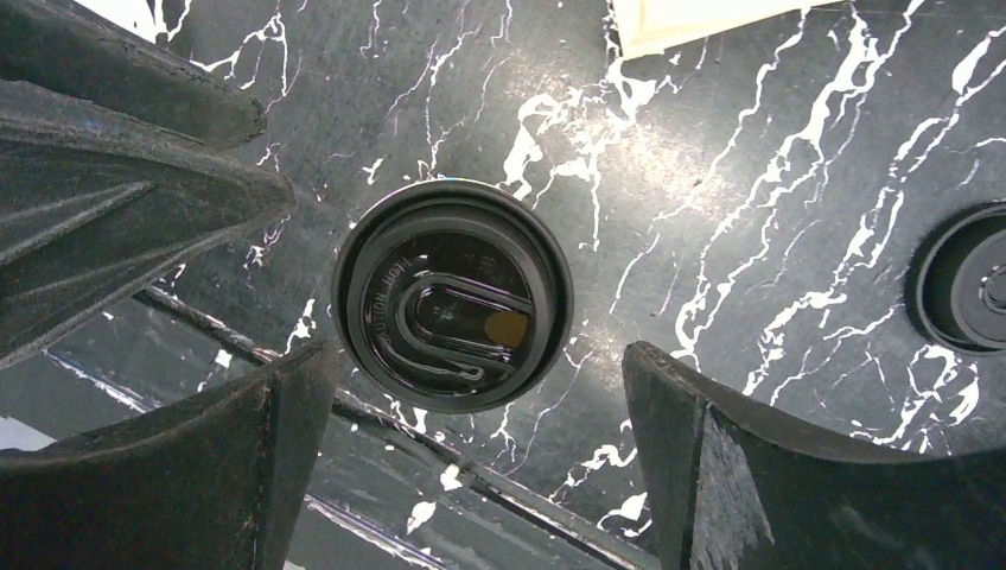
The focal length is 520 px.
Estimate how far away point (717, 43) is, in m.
0.270
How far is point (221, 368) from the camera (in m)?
0.329
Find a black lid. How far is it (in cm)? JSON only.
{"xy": [452, 284], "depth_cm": 17.3}
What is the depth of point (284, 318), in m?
0.316
